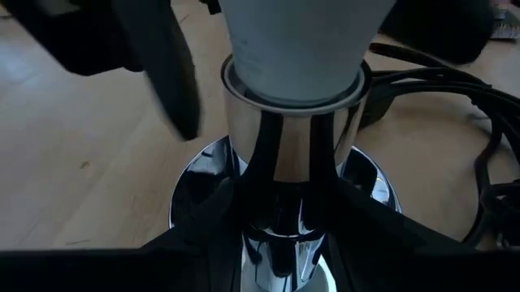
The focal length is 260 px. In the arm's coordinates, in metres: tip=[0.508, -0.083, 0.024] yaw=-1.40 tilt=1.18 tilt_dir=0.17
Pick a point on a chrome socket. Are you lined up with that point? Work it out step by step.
Chrome socket: pixel (283, 169)
Going straight down, the gripper lands at: (283, 226)
Error right in the image: about -0.004 m
Error up in the image: about -0.016 m (measured parallel to the ground, though from here the point appears above the landing spot)
Image right, in the arm's axes = (cos(yaw), sin(yaw)) = (cos(-1.40), sin(-1.40)) = (0.170, -0.985)
Image up, in the arm's axes = (-sin(yaw), cos(yaw)) = (0.985, 0.170)
Move = error right * image right + error up * image up = -0.004 * (0.170, -0.985) + (-0.016) * (0.985, 0.170) = (-0.016, 0.001) m
Target = tip + move = (0.508, -0.083) + (-0.016, 0.001) = (0.492, -0.082) m
Length of the move = sqrt((-0.016)^2 + 0.001^2) = 0.016 m
Lined up (within 0.02 m)? 0.016 < 0.02, so yes
